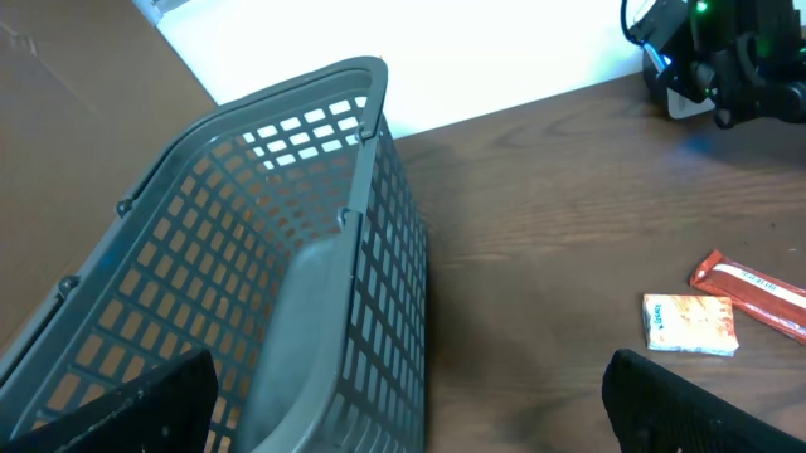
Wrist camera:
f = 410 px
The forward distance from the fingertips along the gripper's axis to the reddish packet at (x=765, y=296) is 24.6 centimeters.
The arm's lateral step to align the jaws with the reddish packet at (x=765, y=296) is 34.1 centimeters to the right.
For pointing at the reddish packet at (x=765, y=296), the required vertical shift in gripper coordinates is down.
